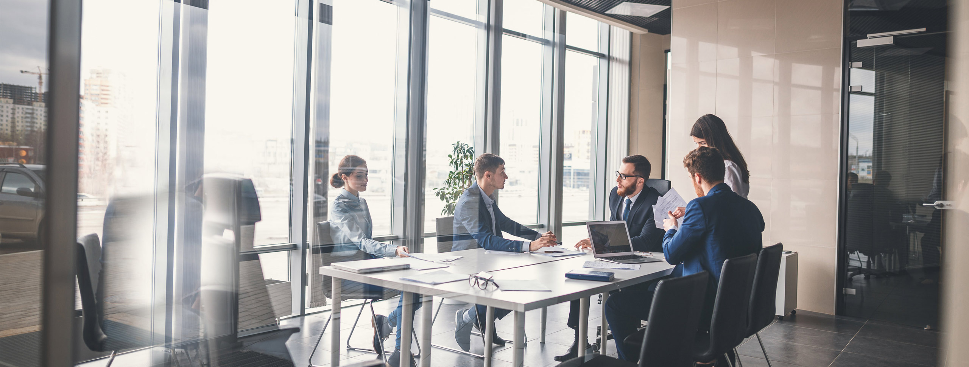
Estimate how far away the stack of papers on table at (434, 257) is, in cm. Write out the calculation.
Edges: (407, 254), (462, 258)
Actual span ~ 32.6 cm
Apparent span = sqrt((462 - 407)**2 + (258 - 254)**2) = 55 px
Focal length ~ 560 px
Distance from the camera = focal length * actual span / apparent span = 560 * 32.6 / 55 = 331.9 cm
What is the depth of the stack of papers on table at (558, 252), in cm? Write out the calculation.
Edges: (530, 251), (585, 251)
Actual span ~ 36.9 cm
Apparent span = 585 - 530 = 55 px
Distance from the camera = focal length * actual span / apparent span = 560 * 36.9 / 55 = 375.7 cm
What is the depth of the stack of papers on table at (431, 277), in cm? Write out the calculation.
Edges: (400, 278), (470, 276)
Actual span ~ 33.4 cm
Apparent span = sqrt((470 - 400)**2 + (278 - 276)**2) = 70 px
Distance from the camera = focal length * actual span / apparent span = 560 * 33.4 / 70 = 267.2 cm
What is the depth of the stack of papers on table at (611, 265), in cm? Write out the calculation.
Edges: (583, 264), (640, 267)
Actual span ~ 31.4 cm
Apparent span = sqrt((640 - 583)**2 + (267 - 264)**2) = 57 px
Distance from the camera = focal length * actual span / apparent span = 560 * 31.4 / 57 = 308.5 cm
